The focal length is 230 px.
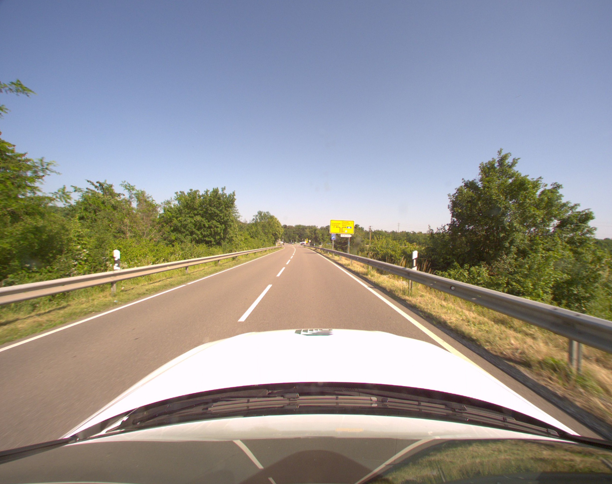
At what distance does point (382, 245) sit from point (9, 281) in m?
21.8

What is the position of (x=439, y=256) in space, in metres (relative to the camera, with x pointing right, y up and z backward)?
(7.03, -0.78, -12.03)

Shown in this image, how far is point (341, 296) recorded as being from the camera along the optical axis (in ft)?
20.8

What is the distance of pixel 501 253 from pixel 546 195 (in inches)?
118

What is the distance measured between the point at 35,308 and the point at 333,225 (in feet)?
86.9

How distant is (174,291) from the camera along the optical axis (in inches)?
302

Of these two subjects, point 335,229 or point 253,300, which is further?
point 335,229

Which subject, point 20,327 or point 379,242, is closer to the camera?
point 20,327

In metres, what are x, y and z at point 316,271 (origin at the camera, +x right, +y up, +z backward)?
(0.55, -1.51, -12.01)

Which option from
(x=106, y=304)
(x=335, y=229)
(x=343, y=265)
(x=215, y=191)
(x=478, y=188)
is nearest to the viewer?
(x=106, y=304)

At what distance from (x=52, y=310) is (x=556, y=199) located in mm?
16749

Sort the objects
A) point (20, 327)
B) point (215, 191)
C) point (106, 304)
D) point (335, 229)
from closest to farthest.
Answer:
point (20, 327) < point (106, 304) < point (215, 191) < point (335, 229)

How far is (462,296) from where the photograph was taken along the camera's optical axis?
416 centimetres

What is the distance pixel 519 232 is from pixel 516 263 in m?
2.37

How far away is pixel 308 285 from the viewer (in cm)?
803

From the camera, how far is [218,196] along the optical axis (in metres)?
23.0

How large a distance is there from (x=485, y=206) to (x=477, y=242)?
250cm

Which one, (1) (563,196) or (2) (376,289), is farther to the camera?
(1) (563,196)

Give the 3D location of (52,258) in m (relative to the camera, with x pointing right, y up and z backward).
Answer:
(-7.58, -0.49, -7.05)

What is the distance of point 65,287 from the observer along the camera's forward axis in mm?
5223

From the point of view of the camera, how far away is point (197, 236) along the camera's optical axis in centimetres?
2287

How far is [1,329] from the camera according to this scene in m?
4.24

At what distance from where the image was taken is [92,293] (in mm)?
7740
